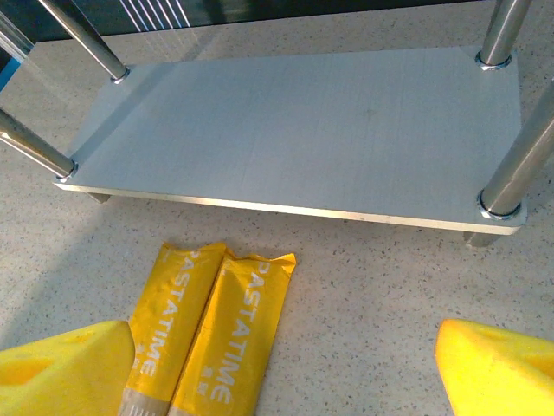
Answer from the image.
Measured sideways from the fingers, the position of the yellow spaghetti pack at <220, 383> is 0.052 meters to the left.
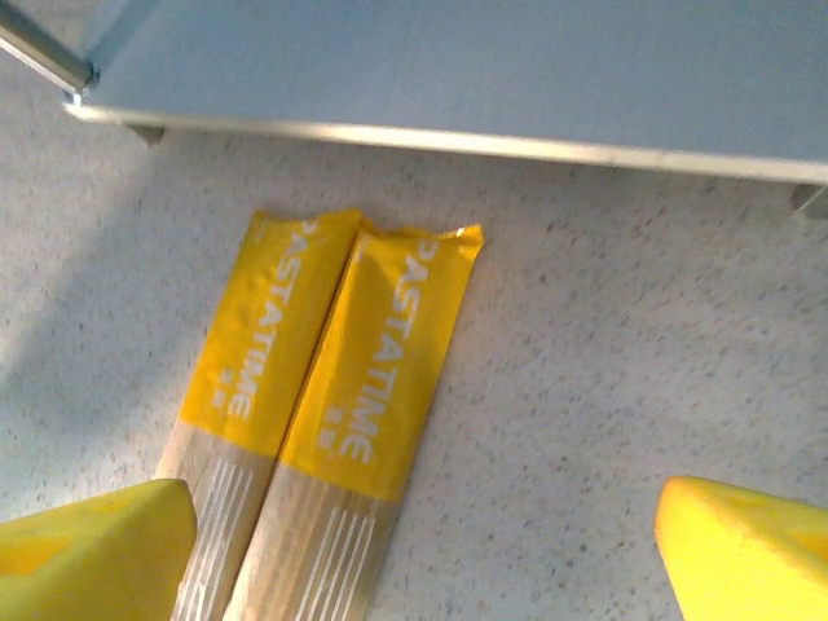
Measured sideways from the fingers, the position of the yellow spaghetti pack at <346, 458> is 0.039 meters to the left.
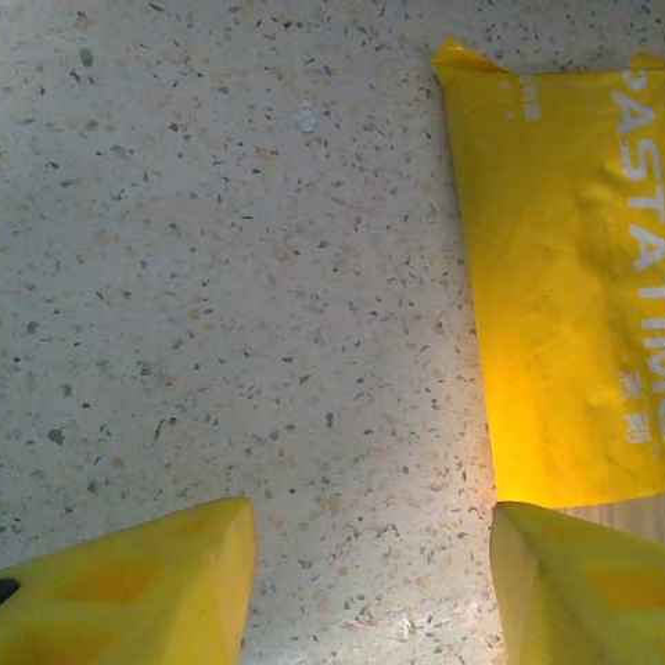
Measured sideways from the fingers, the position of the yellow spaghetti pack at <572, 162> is 0.064 meters to the right.
